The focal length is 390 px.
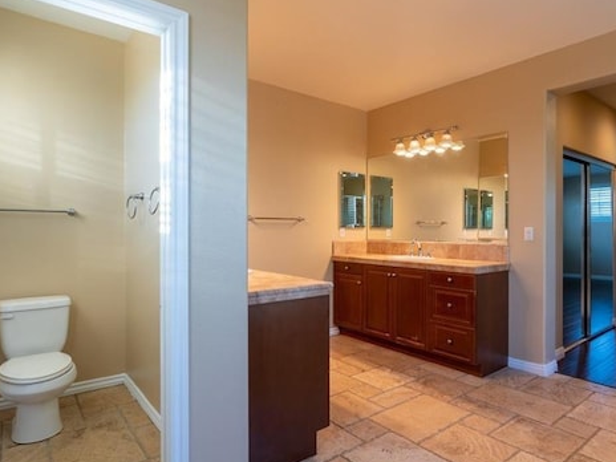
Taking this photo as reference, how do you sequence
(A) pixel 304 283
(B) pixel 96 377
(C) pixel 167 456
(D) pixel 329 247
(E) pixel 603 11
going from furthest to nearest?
(D) pixel 329 247 → (B) pixel 96 377 → (E) pixel 603 11 → (A) pixel 304 283 → (C) pixel 167 456

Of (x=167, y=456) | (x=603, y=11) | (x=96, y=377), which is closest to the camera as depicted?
(x=167, y=456)

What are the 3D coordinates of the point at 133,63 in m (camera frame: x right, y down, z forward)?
(-1.27, -1.24, 2.98)

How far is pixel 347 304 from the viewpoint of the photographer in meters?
4.37

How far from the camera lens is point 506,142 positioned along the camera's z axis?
3.45m

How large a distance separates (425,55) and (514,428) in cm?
283

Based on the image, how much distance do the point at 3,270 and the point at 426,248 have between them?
3.68 metres

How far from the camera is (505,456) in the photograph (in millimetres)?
2058

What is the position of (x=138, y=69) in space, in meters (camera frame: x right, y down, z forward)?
(-1.18, -1.13, 2.85)

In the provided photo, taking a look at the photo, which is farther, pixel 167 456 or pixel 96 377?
pixel 96 377

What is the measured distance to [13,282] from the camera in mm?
2794

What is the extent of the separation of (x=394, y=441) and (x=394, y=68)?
2990 millimetres

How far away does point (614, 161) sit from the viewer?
4.46m

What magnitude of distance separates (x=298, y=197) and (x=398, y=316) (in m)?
1.63

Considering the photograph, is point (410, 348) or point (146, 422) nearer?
point (146, 422)

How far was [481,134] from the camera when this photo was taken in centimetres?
361

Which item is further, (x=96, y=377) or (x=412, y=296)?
(x=412, y=296)

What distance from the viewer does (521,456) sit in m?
2.05

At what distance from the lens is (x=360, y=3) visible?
251 cm

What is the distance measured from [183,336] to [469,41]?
2.91 meters

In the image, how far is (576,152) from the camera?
12.5ft

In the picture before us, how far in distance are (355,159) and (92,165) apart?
279 centimetres

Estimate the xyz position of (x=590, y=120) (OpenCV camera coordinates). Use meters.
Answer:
(3.01, -1.18, 4.03)
